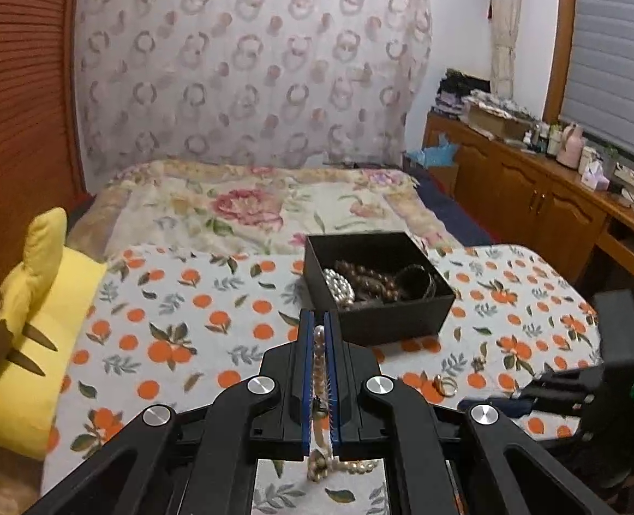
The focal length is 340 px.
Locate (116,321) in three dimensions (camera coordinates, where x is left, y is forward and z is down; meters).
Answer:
(0.212, 0.307, 0.070)

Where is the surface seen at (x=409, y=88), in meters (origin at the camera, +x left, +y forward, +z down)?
(-0.640, 2.041, -1.159)

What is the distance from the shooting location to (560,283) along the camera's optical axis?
45.2cm

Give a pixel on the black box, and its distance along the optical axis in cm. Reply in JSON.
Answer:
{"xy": [386, 323], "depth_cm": 31.2}

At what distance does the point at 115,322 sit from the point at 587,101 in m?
2.302

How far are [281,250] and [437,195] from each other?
82.8cm

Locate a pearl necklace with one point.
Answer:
[318,356]

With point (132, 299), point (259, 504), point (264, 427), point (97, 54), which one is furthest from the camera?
point (97, 54)

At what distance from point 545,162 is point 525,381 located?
5.275ft

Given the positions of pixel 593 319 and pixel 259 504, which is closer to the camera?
pixel 259 504

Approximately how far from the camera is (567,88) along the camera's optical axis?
4.778ft

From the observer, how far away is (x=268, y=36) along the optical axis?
1696 millimetres

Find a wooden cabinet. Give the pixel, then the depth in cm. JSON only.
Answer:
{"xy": [538, 203], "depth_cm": 139.0}

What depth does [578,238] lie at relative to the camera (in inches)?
46.19

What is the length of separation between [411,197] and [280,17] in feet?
4.476

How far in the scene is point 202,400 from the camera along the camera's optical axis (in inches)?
10.05

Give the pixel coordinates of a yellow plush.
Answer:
(31,329)

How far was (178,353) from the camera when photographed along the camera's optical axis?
29.2 centimetres

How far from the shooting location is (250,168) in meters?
1.439

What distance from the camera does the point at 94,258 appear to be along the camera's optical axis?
2.429ft

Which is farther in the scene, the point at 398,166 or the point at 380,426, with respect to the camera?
the point at 398,166
